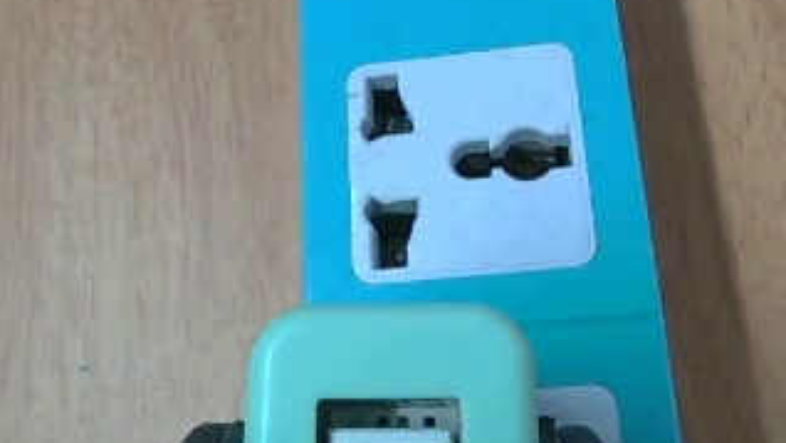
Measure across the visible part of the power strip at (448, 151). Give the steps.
Physical size ~ 4.8 cm
Endpoints: (304, 173), (634, 124)
Apparent size = sqrt((634 - 304)**2 + (173 - 124)**2) = 334 px
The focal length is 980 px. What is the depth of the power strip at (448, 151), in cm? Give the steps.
Depth = focal length * physical size / apparent size = 980 * 4.8 / 334 = 14.1 cm
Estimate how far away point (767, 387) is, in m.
0.150
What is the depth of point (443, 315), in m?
0.085
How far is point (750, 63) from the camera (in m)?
0.169
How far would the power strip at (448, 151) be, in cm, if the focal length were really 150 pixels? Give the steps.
Depth = focal length * physical size / apparent size = 150 * 4.8 / 334 = 2.2 cm
